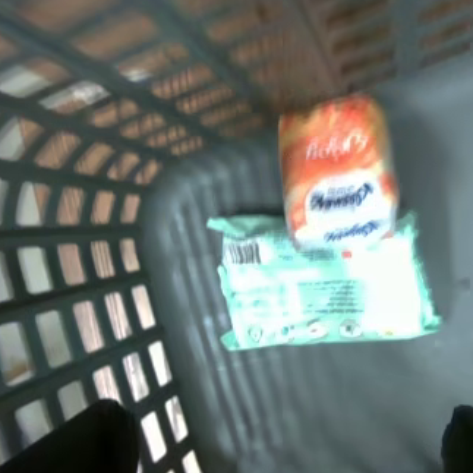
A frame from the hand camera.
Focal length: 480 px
| side shift to align with the basket @ column 34, row 161 | 10.9 centimeters left. |
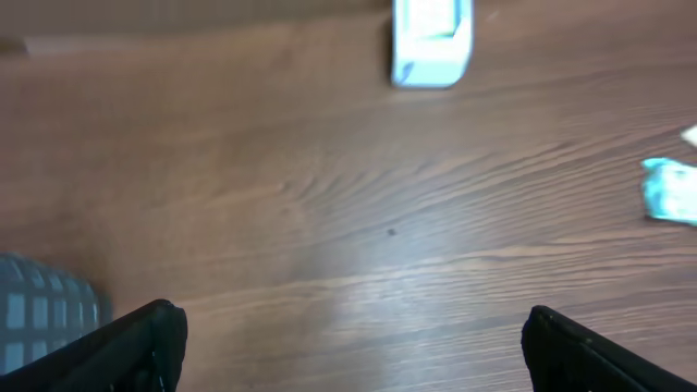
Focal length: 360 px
| side shift to align with the grey basket @ column 54, row 310 | 23.9 centimeters left. |
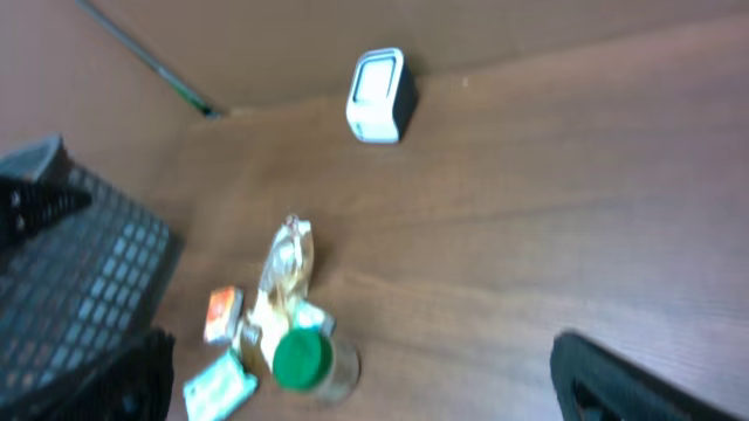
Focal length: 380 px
| side shift to align with the bottle @ column 316, row 360 | 5.8 centimeters left. |
